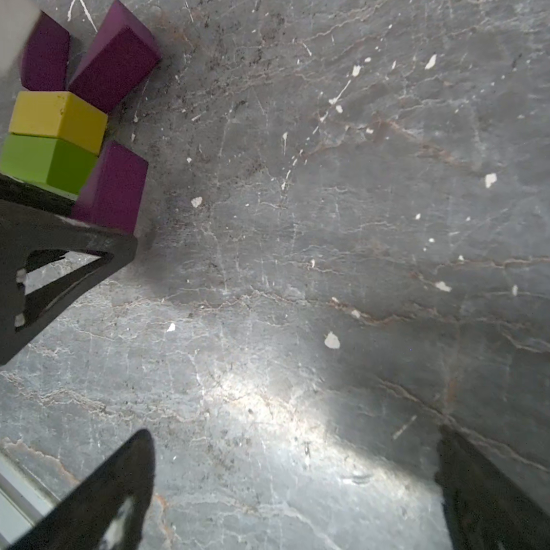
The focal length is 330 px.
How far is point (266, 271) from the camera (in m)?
0.18
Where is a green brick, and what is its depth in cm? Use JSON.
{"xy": [47, 163], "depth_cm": 21.1}
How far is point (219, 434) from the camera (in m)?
0.17
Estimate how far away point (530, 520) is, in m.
0.06
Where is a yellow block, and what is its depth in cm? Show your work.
Position in the image: (50, 114)
Edge pixels: (14, 106), (105, 128)
Size in pixels = sqrt((105 - 14)**2 + (128 - 106)**2) = 94 px
Real size ~ 6.4 cm
Distance = focal length * real size / size in pixels = 330 * 6.4 / 94 = 22.5 cm
